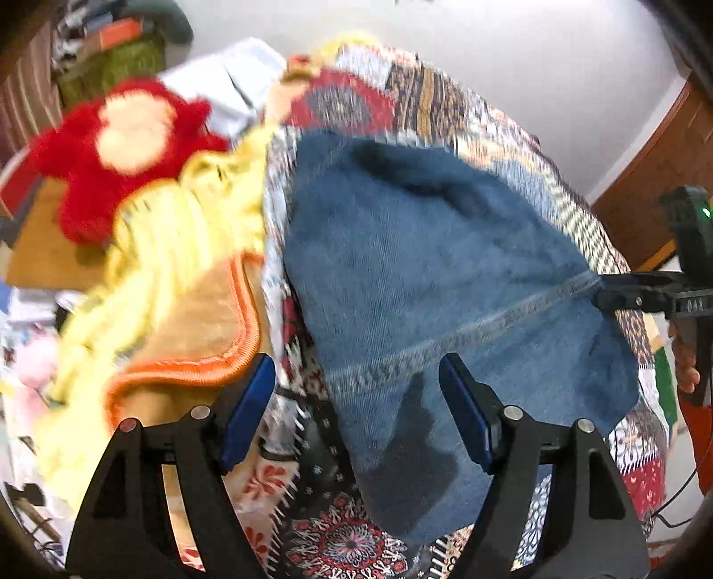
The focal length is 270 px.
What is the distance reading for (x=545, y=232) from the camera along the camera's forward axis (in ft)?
0.629

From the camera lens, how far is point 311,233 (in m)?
0.183

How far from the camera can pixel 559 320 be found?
163 mm

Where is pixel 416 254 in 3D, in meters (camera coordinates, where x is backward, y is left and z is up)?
(-0.178, -0.039, 0.021)

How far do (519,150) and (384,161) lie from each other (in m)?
0.385

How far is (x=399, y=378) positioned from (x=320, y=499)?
12.4 cm

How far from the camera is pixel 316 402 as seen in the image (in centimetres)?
18.9

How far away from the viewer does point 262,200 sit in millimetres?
224

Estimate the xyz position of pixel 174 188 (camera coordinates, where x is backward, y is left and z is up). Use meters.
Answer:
(-0.204, 0.173, 0.093)

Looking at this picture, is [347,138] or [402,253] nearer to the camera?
[402,253]

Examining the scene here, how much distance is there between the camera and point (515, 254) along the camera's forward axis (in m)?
0.188

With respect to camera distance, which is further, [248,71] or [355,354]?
[248,71]

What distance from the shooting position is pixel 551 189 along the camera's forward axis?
0.359m

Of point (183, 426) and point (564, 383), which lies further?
point (564, 383)

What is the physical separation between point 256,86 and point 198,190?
435 mm

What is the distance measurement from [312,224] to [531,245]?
0.173 m

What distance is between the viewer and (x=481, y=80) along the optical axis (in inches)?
41.59

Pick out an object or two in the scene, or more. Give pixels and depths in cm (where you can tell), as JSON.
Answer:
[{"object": "patchwork bedspread", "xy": [445, 93], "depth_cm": 46.1}, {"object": "orange-edged tan blanket", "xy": [209, 329], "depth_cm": 12.7}, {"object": "yellow knit", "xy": [178, 230], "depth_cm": 16.4}, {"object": "red plush toy", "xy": [116, 156]}]
